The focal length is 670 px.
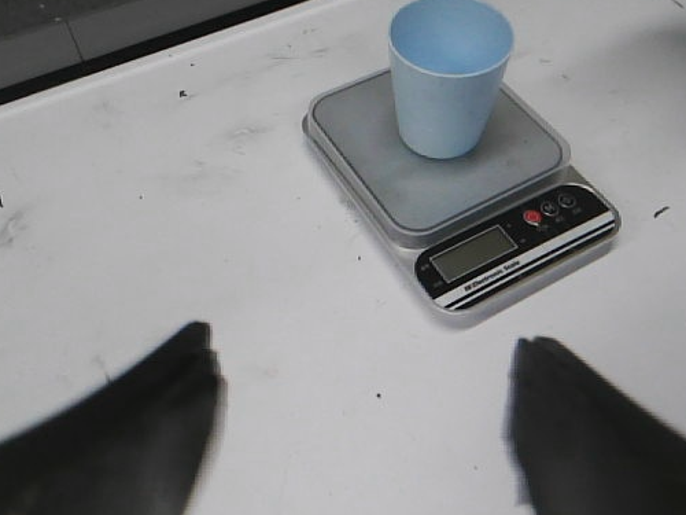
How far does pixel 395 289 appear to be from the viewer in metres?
0.432

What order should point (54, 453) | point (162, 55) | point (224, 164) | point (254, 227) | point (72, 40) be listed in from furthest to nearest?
point (162, 55) > point (72, 40) > point (224, 164) > point (254, 227) > point (54, 453)

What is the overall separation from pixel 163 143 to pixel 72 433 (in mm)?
458

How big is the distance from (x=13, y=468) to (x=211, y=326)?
1.159ft

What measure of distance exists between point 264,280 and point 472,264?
0.134m

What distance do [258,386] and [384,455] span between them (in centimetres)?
8.3

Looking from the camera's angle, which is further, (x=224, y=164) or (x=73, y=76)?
(x=73, y=76)

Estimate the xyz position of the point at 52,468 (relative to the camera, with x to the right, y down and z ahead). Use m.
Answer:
(-0.030, 0.022, 0.074)

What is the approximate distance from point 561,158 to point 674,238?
0.094 metres

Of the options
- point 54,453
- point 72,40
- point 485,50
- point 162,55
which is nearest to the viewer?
point 54,453

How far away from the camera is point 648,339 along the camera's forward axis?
40.5 centimetres

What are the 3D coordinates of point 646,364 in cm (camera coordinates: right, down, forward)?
(18.0, 6.3, 39.6)

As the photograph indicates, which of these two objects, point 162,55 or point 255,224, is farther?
point 162,55

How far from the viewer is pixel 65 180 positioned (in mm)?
496

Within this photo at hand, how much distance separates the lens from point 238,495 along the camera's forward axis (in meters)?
0.365

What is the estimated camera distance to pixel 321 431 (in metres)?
0.382

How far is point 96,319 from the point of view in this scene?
0.429m

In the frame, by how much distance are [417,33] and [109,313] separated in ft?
0.857

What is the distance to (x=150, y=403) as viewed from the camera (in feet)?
0.301

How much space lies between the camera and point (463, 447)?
14.71 inches

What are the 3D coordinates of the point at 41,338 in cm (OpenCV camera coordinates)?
(-18.1, 4.8, 42.3)

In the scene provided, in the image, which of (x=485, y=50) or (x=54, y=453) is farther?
(x=485, y=50)

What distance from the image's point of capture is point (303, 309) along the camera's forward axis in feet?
1.400
